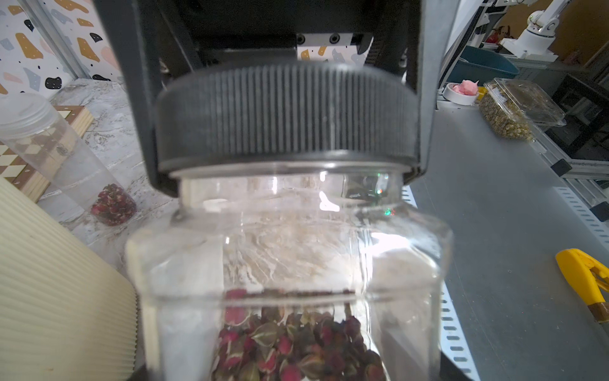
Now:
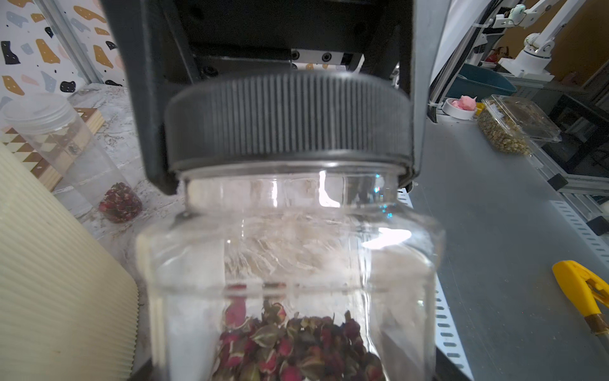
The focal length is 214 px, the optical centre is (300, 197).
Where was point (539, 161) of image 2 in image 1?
[542, 146]
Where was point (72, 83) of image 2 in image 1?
[58, 79]
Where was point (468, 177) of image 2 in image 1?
[470, 165]
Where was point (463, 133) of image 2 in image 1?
[465, 120]
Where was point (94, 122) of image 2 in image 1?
[82, 120]
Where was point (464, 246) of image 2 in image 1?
[467, 237]
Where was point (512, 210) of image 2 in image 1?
[515, 199]
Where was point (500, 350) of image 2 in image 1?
[503, 341]
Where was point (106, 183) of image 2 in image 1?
[97, 184]
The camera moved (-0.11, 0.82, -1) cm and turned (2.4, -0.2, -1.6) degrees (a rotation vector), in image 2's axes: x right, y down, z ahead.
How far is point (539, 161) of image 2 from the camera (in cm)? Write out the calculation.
Match in image 1: (542, 146)
Lens distortion: small
Corrected for the turn = (542, 146) rotated by (-2.4, 0.2, 1.6) degrees = (543, 162)
Parallax in x = 543 - 539 = 4 px, too small to triangulate
Depth ≈ 58.4 cm
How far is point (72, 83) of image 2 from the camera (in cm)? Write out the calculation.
Match in image 1: (58, 79)
Lens distortion: small, but non-square pixels can throw off triangulation
Depth ≈ 57.4 cm
